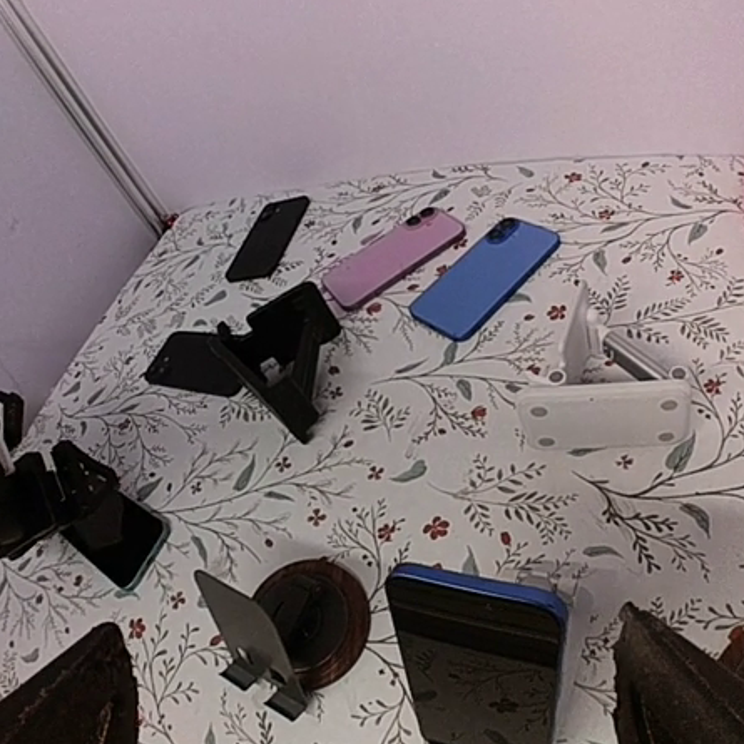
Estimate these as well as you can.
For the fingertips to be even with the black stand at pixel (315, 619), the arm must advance eighteen centimetres.
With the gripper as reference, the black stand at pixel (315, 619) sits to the left.
